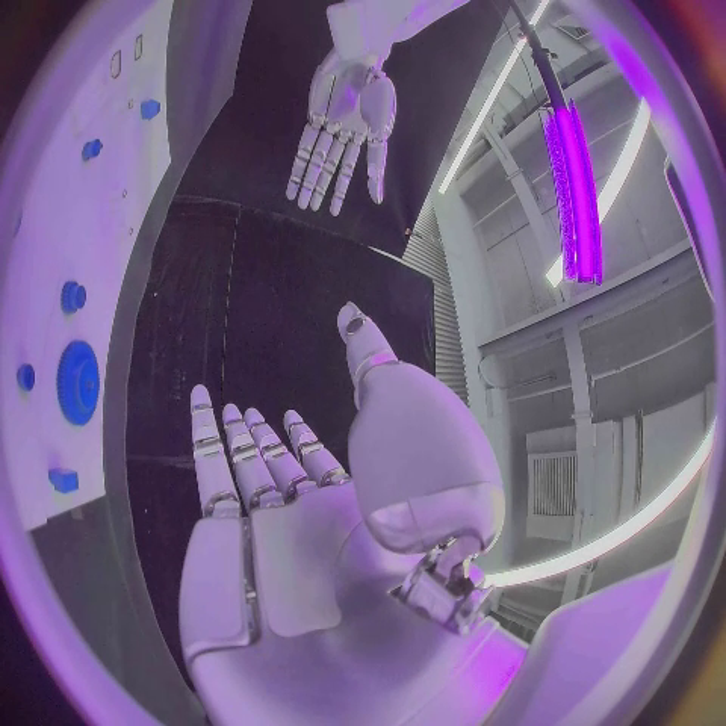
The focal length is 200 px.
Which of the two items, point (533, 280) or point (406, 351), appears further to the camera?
point (533, 280)

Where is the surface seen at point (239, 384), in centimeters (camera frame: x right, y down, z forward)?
(-39.6, 6.0, 62.2)

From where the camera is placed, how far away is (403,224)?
112.1cm

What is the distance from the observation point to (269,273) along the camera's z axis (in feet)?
2.317

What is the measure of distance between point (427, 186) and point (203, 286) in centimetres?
123.0

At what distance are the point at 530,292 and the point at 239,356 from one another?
2658mm

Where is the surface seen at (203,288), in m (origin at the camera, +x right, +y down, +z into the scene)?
(-0.556, -0.217, 0.597)

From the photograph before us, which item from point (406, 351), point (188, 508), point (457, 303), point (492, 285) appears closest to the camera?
point (188, 508)

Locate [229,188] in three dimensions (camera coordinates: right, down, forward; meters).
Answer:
(-0.509, -0.558, 0.603)

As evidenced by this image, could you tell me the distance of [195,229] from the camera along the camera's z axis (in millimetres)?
573

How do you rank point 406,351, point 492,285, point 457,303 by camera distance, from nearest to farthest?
point 406,351, point 457,303, point 492,285

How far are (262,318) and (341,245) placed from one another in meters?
0.442

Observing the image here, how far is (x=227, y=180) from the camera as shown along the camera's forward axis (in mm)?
584

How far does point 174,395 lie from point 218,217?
0.569m

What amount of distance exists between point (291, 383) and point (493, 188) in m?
2.737

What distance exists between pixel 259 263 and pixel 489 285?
7.625 ft

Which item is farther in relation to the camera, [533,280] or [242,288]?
[533,280]

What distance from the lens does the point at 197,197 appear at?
1.820 feet

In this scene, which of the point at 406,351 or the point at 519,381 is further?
the point at 519,381

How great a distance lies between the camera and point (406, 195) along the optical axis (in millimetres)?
1004

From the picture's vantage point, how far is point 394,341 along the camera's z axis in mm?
941

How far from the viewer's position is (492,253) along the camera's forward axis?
2.012 m

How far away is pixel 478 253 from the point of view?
1.974 metres
